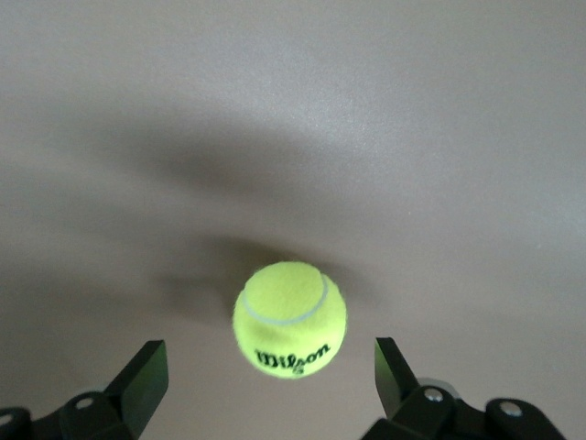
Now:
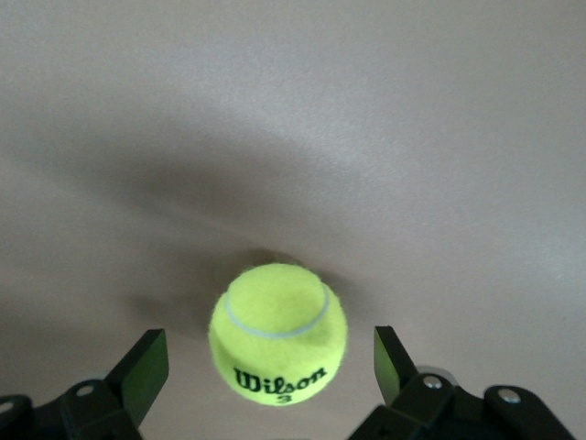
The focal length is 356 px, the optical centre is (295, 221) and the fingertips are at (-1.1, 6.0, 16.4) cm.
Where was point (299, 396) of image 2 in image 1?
[310, 368]
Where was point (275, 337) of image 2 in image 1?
[284, 324]
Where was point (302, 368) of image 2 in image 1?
[309, 346]
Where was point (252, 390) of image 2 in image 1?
[271, 367]
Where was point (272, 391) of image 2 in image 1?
[287, 366]
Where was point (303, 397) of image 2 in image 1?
[313, 369]
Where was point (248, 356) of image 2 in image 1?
[265, 340]
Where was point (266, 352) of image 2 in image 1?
[279, 336]
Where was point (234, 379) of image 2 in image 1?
[256, 359]
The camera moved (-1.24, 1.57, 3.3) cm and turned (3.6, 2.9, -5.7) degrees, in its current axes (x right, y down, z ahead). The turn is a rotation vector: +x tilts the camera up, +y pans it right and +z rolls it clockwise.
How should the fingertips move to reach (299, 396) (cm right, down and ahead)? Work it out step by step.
In image 1: (310, 368)
Lens distortion: small
Without the rotation = (310, 368) rotated by (-3.6, -2.9, 5.7) degrees = (276, 395)
Shift in x = 276 − 299 = -23 px
Pixels from centre = 276 − 295 = -19 px
Depth = (focal length × move right − pixels from centre × move ahead) / shift = (356 × (-1.24) − (-19) × 3.3) / (-23) = (-441.44 − (-62.7)) / (-23) = -378.74 / (-23) = 16.5 cm
Right of the camera = (x − centre x) × depth / focal length = (299 − 295) × 16.5 / 356 = 0.2 cm
Down from the camera = (y − centre y) × depth / focal length = (396 − 221) × 16.5 / 356 = 8.1 cm
Offset = (right, down, depth) − fingertips = (0.2, 8.1, 16.5) − (-1.1, 6.0, 16.4) = (1.3, 2.1, 0.1) cm
Between the fingers? no
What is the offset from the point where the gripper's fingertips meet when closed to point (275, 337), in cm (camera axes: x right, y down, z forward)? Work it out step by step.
In image 1: (284, 324)
Lens distortion: small
Without the rotation = (284, 324) rotated by (-3.6, -2.9, 5.7) degrees = (254, 347)
Shift in x = 254 − 275 = -21 px
Pixels from centre = 254 − 295 = -41 px
Depth = (focal length × move right − pixels from centre × move ahead) / shift = (356 × (-1.24) − (-41) × 3.3) / (-21) = (-441.44 − (-135.3)) / (-21) = -306.14 / (-21) = 14.6 cm
Right of the camera = (x − centre x) × depth / focal length = (275 − 295) × 14.6 / 356 = -0.8 cm
Down from the camera = (y − centre y) × depth / focal length = (337 − 221) × 14.6 / 356 = 4.8 cm
Offset = (right, down, depth) − fingertips = (-0.8, 4.8, 14.6) − (-1.1, 6.0, 16.4) = (0.3, -1.2, -1.8) cm
Between the fingers? maybe
